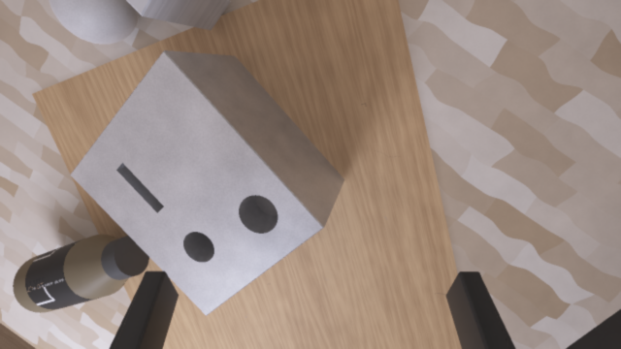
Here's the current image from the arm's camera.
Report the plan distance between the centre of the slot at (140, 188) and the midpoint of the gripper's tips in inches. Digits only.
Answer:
4
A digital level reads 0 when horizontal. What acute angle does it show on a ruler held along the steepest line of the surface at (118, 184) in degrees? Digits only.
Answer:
0
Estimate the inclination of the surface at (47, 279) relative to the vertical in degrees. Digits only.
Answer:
69
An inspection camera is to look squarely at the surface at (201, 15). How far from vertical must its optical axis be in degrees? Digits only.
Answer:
90
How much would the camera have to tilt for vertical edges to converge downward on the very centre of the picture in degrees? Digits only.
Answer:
22
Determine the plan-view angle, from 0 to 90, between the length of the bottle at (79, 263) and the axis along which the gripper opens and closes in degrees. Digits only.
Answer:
23
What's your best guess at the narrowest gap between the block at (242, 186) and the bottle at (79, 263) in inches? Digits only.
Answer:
2
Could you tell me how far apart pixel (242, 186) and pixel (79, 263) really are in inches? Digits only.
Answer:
6
